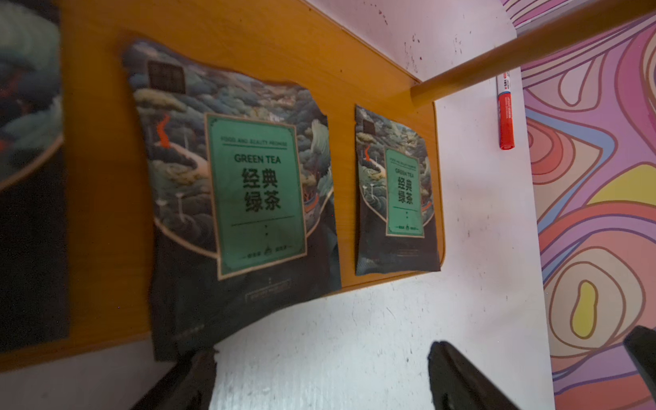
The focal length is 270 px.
camera distance: pixel column 453, row 370 less than pixel column 510, row 229? Answer: Yes
camera distance: pixel column 250, row 338 less than pixel column 101, row 365? Answer: No
camera distance: pixel column 84, row 306 less than pixel column 549, row 382? Answer: Yes
Tell me how far into the scene pixel column 114, row 197 sits, measured from the camera. Use centimeters. Roughly is fine. Answer: 7 centimeters
How far is it from pixel column 101, row 365 over to pixel column 510, row 229, in centimeters? Roughly is fine. Answer: 43 centimeters
